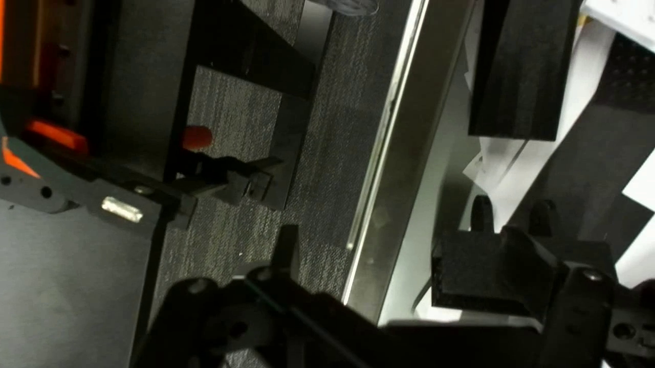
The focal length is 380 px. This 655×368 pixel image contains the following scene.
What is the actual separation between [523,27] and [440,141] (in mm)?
68

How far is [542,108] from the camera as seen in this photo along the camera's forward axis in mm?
170

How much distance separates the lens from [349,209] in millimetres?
955

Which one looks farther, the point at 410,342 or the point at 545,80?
the point at 545,80

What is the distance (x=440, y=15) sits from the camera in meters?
0.134

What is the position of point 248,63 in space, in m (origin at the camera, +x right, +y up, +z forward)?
(-0.101, 0.154, 0.468)

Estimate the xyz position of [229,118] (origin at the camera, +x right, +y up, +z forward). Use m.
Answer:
(-0.255, 0.174, 0.960)

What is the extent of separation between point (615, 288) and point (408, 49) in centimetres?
10.3

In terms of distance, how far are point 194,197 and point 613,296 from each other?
172 mm

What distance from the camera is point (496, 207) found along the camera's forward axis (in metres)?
0.211

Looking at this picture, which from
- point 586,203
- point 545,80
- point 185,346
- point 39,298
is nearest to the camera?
point 185,346

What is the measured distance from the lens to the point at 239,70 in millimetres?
448

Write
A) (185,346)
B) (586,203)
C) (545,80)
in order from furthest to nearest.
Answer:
(586,203) → (545,80) → (185,346)

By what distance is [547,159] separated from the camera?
0.203 m

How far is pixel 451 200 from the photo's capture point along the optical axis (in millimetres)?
215

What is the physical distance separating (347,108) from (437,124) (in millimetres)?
787

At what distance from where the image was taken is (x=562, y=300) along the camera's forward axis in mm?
96

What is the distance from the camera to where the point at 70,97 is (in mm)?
193

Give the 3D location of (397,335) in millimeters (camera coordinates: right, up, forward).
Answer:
(16, -35, 88)

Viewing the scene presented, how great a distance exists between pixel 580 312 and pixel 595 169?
141 millimetres

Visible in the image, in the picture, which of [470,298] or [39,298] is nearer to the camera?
[470,298]

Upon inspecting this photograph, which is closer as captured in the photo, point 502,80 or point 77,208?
point 502,80

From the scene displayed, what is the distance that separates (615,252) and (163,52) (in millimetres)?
266
